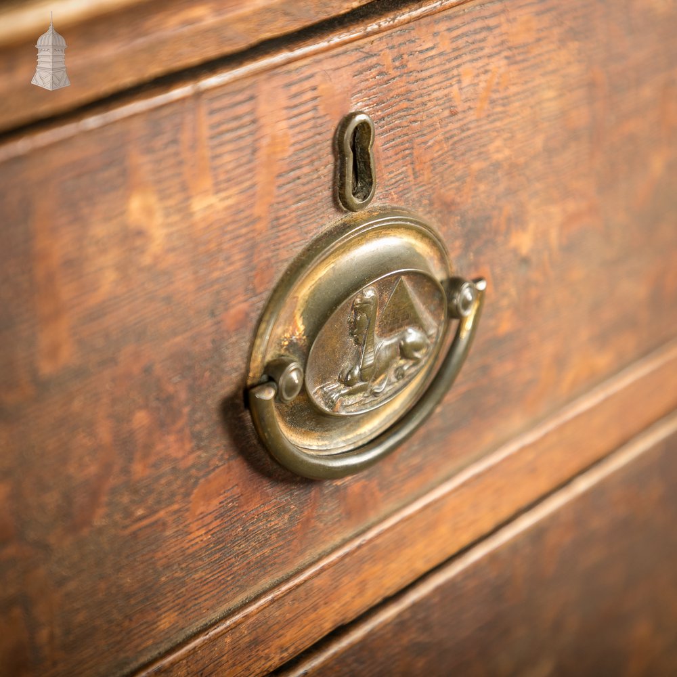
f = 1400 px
How long is the keyhole escutcheon please? Answer in a sentence.
Answer: I make the keyhole escutcheon about 1.0 inches.
